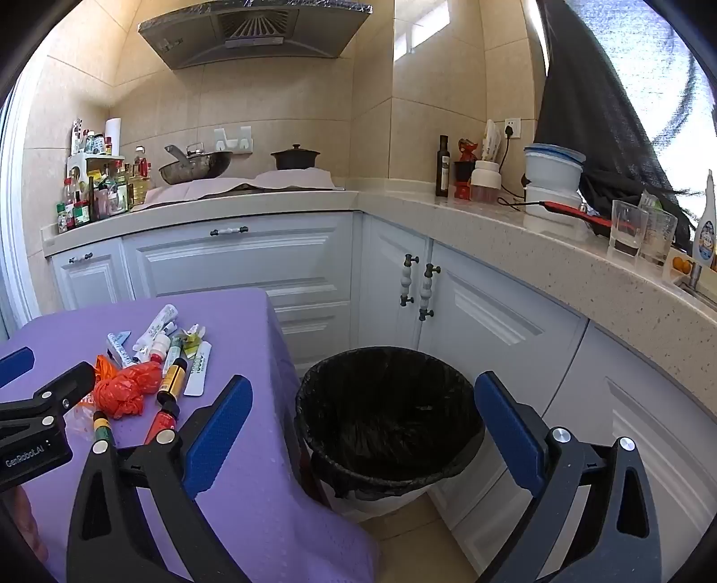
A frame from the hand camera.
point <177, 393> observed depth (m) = 0.233
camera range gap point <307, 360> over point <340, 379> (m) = 0.564
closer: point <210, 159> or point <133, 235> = point <133, 235>
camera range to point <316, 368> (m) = 0.417
